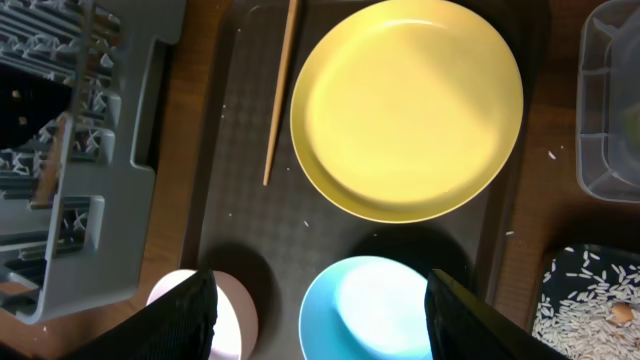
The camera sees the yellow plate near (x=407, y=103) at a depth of 27.6 centimetres.
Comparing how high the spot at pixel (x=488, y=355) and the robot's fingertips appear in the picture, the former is lower.
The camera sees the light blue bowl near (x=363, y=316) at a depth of 28.2 centimetres.
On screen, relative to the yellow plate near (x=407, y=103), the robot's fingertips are lower.
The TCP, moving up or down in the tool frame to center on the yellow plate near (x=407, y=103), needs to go 1.5 centimetres up.
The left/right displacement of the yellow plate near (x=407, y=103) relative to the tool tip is 7.6 centimetres to the right.
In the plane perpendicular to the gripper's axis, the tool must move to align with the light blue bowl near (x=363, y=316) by 4.0 centimetres to the right and 15.5 centimetres down.
